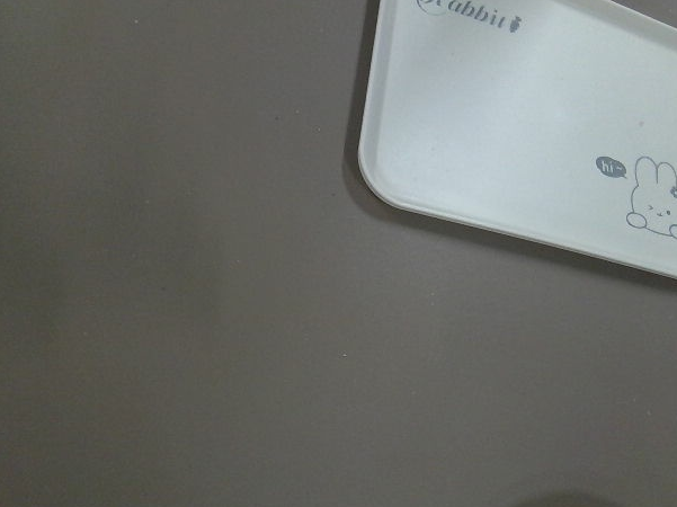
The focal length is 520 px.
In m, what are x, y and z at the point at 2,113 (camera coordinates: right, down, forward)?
(-0.183, -0.077, 0.286)

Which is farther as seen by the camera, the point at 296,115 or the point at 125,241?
the point at 296,115

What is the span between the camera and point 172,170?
1.001ft

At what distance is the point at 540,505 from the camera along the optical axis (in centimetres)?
32.2

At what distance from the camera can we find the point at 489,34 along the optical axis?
1.309 ft

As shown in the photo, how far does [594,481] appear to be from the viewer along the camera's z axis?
0.336m

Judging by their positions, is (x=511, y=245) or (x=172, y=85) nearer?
(x=172, y=85)

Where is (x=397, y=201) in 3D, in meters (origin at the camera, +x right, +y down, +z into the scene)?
(0.037, -0.033, 0.333)

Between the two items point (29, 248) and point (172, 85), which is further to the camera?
point (172, 85)

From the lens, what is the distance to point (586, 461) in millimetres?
338

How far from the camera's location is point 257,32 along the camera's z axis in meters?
0.343

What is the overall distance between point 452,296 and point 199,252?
160 millimetres

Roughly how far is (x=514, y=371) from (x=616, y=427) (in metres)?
0.086

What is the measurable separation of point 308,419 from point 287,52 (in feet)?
0.760

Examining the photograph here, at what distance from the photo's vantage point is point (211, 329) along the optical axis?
0.291m

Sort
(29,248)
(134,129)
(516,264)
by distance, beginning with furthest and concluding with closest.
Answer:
1. (516,264)
2. (134,129)
3. (29,248)

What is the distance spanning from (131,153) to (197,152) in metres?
0.037

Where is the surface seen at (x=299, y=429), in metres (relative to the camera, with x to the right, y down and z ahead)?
(-0.022, 0.099, 0.291)

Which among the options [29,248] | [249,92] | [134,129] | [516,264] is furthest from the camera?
[516,264]

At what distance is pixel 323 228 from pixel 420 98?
121 millimetres

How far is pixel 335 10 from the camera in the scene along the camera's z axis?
1.194 feet

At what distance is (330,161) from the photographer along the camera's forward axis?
336mm

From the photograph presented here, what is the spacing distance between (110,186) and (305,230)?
11.3 centimetres
